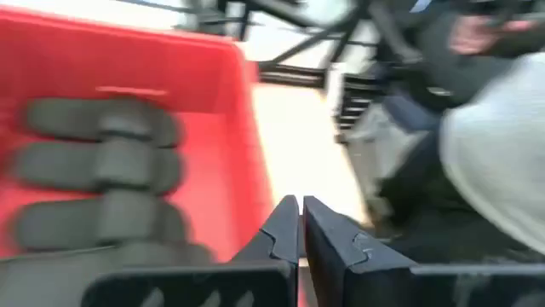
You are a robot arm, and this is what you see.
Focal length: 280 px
Estimate depth: pixel 320,246. Answer in millimetres.

83 mm.

Give the range difference of pixel 347,168 relative to pixel 56,167. Answer in millimetres.

244 mm.

What distance separates pixel 404,79 from the camera (millimetres)?

967 mm.

How far back from the lens is pixel 269,49 (millimetres)?

878 mm.

Looking at this photo, what's the depth of pixel 264,54 (millimetres)?

862 mm.

